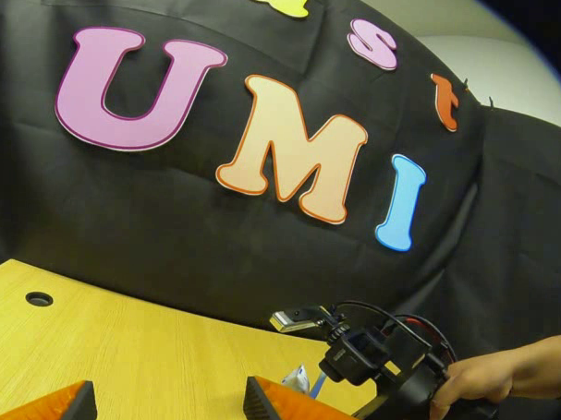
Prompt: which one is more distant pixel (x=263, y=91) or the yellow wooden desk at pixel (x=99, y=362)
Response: The more distant is pixel (x=263, y=91).

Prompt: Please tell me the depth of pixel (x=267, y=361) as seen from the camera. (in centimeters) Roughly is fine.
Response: I'd estimate 54 cm.

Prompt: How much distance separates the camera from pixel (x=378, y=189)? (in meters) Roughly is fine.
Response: The depth is 0.82 m.

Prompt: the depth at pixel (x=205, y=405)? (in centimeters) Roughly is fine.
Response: 32 cm from the camera.

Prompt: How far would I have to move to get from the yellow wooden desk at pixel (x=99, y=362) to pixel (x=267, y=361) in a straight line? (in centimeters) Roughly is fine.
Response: Best guess: 35 cm.

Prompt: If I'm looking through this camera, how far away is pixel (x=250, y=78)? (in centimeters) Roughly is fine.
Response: Maybe 59 cm.

